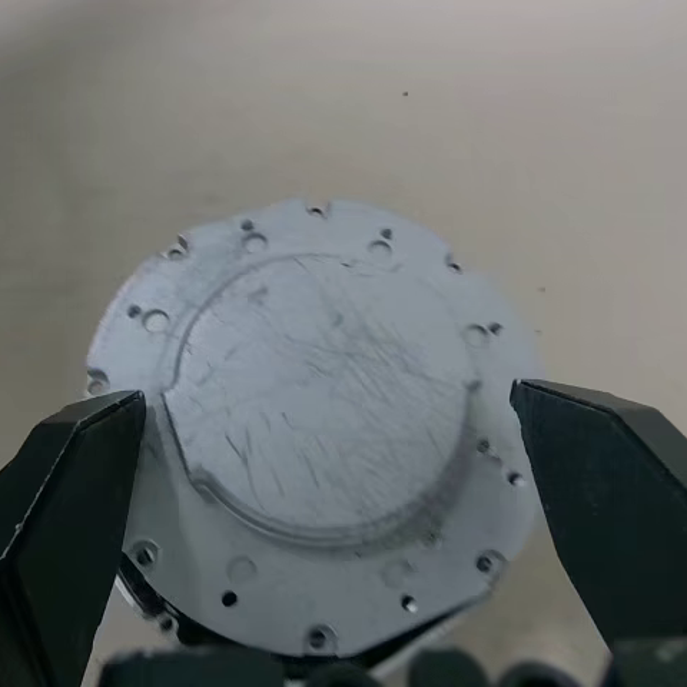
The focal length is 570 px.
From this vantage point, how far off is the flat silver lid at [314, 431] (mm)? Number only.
98
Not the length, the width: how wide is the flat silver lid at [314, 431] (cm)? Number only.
6.6
